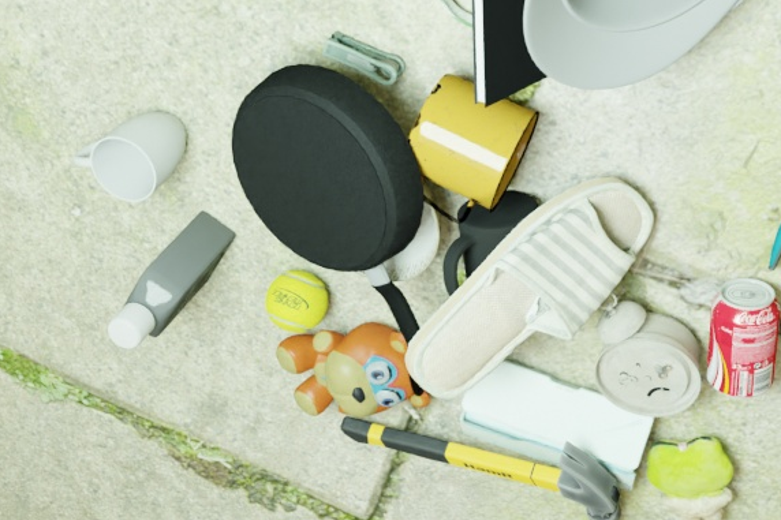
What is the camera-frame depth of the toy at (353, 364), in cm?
133.4
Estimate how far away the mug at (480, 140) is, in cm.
113.9
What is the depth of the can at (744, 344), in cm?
118.8
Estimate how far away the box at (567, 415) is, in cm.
132.8
